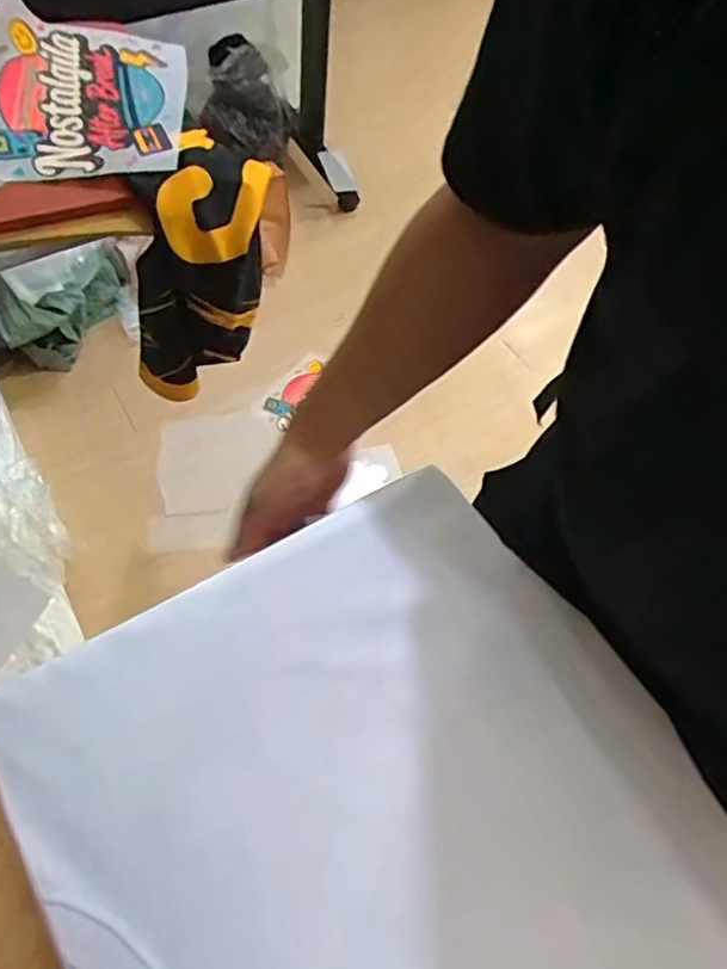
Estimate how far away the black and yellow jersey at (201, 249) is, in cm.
80.6
